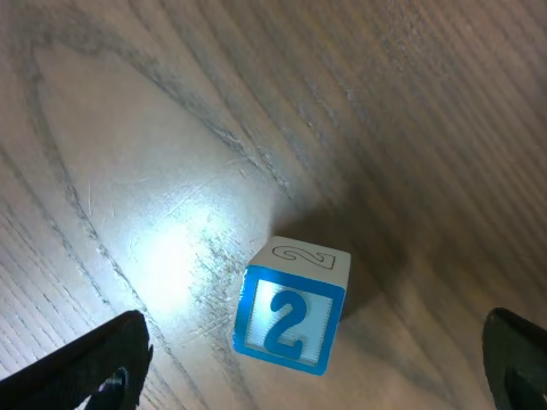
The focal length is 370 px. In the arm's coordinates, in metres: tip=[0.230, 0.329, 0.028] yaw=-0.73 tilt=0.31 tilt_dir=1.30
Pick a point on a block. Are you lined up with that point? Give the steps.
Block: pixel (296, 272)
Going straight down, the gripper lands at: (314, 322)
Error right in the picture ≈ -0.006 m
Error up in the picture ≈ 0.014 m
Picture right, in the arm's axes = (cos(yaw), sin(yaw)) = (cos(-0.73), sin(-0.73)) = (0.745, -0.667)
Picture up, in the arm's axes = (-sin(yaw), cos(yaw)) = (0.667, 0.745)
Move = error right × picture right + error up × picture up = -0.006 × (0.745, -0.667) + 0.014 × (0.667, 0.745) = (0.005, 0.014) m
New position = tip + move = (0.230, 0.329) + (0.005, 0.014) = (0.235, 0.343) m
Distance to move = √(0.005² + 0.014²) = 0.015 m
Lined up (within 0.02 m)? 0.015 < 0.02, so yes
